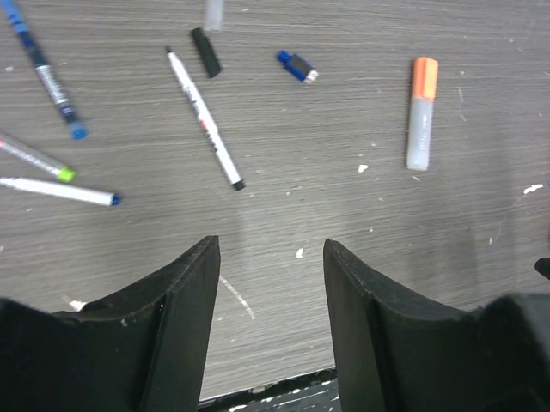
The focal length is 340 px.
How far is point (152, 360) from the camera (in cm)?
6.8
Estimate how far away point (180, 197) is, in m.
0.29
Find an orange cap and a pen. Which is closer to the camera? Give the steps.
Orange cap: pixel (424, 72), depth ~ 34.1 cm
Pen: pixel (204, 119), depth ~ 28.6 cm
Comparison: 28.6 < 34.1
Answer: pen
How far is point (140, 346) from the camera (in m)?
0.06
